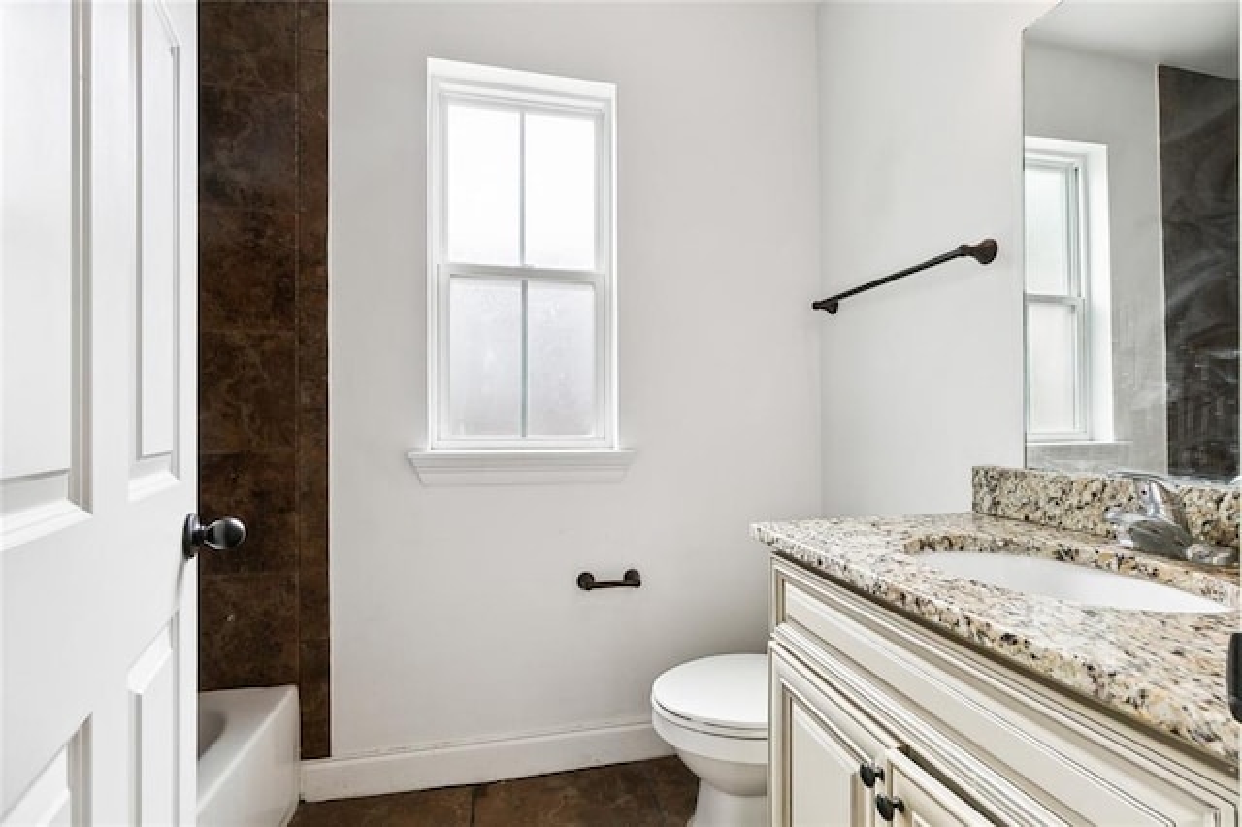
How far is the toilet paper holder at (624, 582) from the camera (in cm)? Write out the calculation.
Edges: (575, 581), (641, 578)
Actual span ≈ 20.8 cm
Span in the image = √((641 - 575)² + (581 - 578)²) = 66 px
Focal length ≈ 610 px
Distance = focal length · actual span / span in the image = 610 · 20.8 / 66 = 192.2 cm
